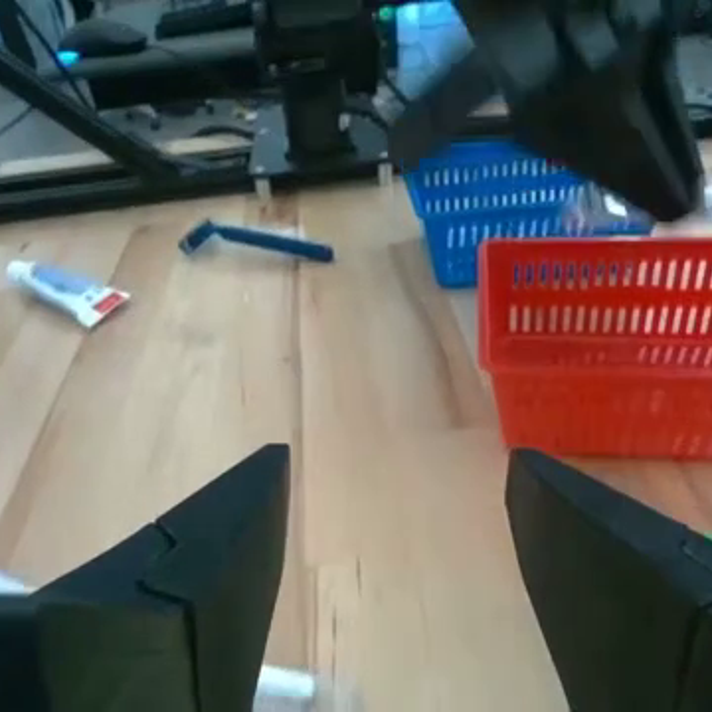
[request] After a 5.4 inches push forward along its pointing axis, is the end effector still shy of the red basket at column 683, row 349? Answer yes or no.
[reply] yes
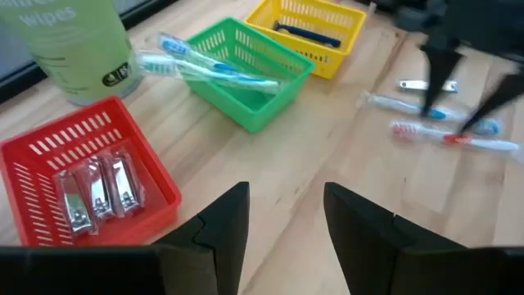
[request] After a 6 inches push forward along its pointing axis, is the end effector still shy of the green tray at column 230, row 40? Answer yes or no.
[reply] yes
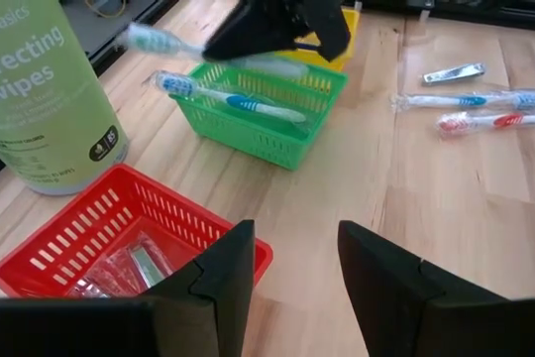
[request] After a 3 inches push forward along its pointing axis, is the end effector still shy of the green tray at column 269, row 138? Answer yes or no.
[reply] yes
